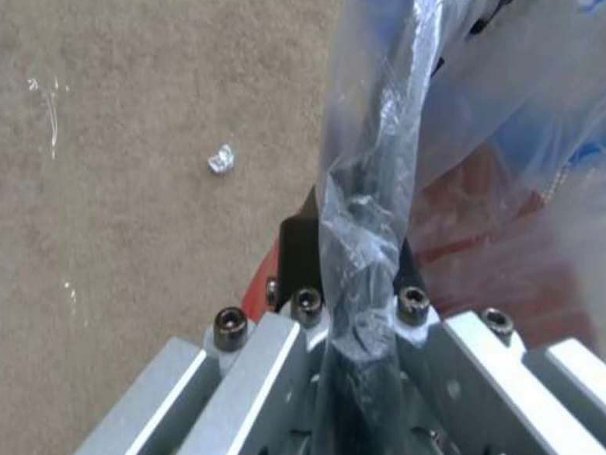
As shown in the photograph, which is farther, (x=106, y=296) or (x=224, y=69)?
(x=224, y=69)

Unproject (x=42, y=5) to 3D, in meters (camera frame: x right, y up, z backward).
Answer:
(-0.331, 0.212, -0.469)

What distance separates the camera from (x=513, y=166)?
178mm

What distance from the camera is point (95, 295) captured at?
0.409m

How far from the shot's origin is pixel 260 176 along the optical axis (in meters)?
0.524

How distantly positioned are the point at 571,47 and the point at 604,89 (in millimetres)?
24

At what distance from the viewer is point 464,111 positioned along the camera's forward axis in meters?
0.162

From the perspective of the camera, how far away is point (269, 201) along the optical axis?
1.703 feet

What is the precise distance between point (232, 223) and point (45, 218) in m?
0.207

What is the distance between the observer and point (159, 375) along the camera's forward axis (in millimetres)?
77

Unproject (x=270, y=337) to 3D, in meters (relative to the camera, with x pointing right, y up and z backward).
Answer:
(-0.007, -0.018, -0.083)

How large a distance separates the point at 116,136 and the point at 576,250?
466mm

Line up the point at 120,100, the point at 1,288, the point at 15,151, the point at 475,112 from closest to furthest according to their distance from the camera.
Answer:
the point at 475,112, the point at 1,288, the point at 15,151, the point at 120,100

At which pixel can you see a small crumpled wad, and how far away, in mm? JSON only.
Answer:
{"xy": [221, 158], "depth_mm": 509}

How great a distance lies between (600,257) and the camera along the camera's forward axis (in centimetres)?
18.5

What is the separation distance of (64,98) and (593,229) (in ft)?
1.701

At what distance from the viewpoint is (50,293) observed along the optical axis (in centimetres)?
39.4

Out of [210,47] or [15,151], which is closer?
[15,151]
